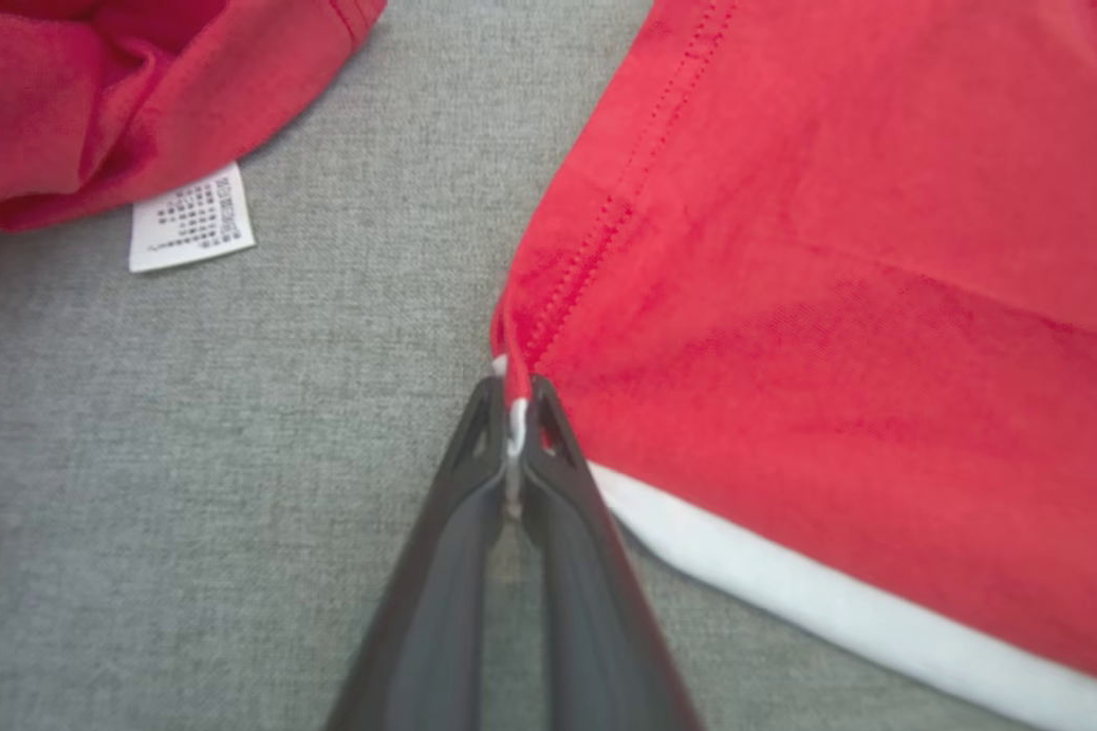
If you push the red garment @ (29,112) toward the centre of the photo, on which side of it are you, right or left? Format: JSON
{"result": "left"}
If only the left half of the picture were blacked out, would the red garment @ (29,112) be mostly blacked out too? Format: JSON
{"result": "yes"}
